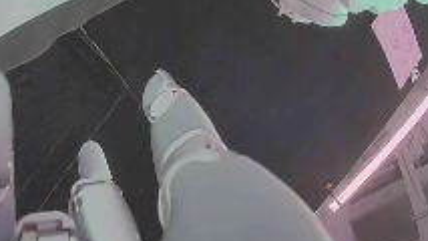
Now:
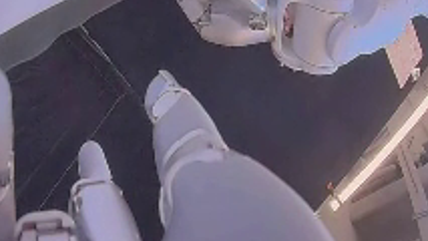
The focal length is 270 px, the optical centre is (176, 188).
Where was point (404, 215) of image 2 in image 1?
[404, 217]
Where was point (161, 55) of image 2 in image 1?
[159, 56]
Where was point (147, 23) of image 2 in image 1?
[146, 24]
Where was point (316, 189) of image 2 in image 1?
[315, 190]
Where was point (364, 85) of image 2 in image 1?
[363, 86]
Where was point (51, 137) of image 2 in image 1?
[50, 138]
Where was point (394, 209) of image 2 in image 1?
[394, 210]
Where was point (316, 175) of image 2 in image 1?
[315, 176]
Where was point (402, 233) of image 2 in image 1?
[402, 235]
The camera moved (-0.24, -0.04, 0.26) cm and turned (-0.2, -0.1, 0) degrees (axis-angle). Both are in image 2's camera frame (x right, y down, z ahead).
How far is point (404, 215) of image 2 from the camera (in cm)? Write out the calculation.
Same point in image 1: (404, 217)
Lens distortion: too large to triangulate
Depth by eye ~ 201.8 cm
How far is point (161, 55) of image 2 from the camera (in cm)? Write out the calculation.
Same point in image 1: (159, 56)
Lens distortion: too large to triangulate
Depth by eye ~ 95.5 cm
